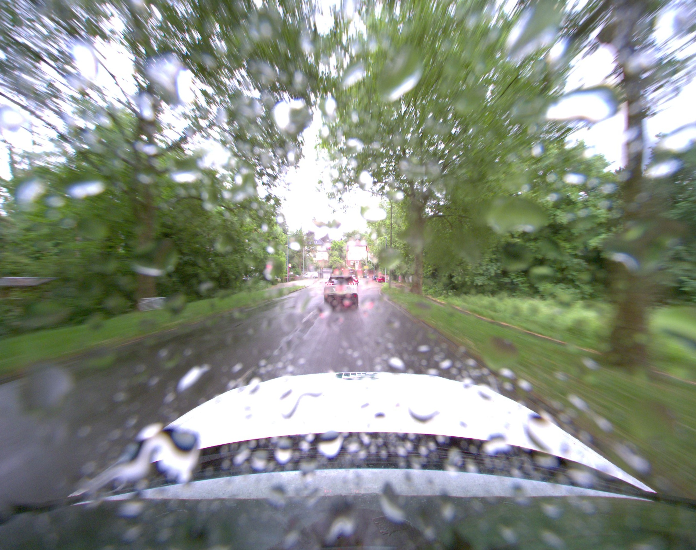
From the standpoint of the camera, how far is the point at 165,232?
785 inches

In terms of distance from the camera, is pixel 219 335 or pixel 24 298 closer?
pixel 219 335

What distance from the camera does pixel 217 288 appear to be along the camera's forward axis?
74.8 feet

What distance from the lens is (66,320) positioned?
13.5m

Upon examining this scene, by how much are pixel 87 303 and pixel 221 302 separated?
719cm

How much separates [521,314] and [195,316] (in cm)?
1819

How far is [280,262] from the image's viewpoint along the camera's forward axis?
34.5 metres

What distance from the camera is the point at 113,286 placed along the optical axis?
644 inches

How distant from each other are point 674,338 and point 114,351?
17485mm

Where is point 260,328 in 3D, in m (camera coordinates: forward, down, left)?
(7.68, 1.61, 2.72)

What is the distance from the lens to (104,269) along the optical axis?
14.6 m

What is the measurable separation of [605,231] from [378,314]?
24120 millimetres

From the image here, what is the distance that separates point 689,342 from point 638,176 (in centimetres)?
947

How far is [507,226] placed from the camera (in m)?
16.5

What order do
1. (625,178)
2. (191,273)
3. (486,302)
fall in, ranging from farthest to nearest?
(486,302) → (191,273) → (625,178)

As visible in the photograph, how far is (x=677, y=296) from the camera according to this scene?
18.4 metres

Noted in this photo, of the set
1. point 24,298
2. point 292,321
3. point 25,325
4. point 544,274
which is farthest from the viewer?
point 544,274

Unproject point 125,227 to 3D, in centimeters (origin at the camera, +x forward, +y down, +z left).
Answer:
(1666, -289, 1455)

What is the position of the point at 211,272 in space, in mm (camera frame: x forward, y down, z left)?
(20995, -91, 11359)

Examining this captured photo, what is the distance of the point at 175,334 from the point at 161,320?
707 mm

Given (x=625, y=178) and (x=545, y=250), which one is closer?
(x=625, y=178)

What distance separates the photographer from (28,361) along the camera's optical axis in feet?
14.8

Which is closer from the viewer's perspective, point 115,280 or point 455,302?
point 115,280
